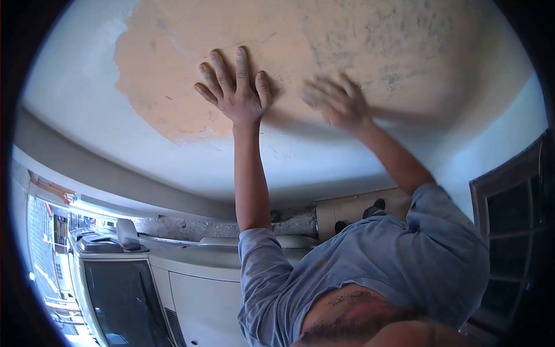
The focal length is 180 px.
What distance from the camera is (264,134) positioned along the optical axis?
1.457 feet

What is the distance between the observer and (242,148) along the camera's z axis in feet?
1.126

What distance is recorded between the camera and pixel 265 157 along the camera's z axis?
558 mm

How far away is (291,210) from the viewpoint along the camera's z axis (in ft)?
5.957

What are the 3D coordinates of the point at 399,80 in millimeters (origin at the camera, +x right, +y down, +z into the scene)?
(231, -187, 261)

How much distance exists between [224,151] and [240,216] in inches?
8.23

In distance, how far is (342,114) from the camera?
0.312m

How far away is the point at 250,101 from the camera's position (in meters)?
0.279

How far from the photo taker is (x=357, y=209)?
1.459 m

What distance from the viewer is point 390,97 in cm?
31.2

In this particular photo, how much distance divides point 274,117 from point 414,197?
1.149 feet

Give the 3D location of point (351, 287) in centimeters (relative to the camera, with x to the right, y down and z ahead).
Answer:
(8.8, 14.7, 18.3)

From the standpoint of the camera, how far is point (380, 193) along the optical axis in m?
1.452

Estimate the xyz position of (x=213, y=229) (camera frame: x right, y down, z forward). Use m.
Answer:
(-0.889, 0.700, 2.050)
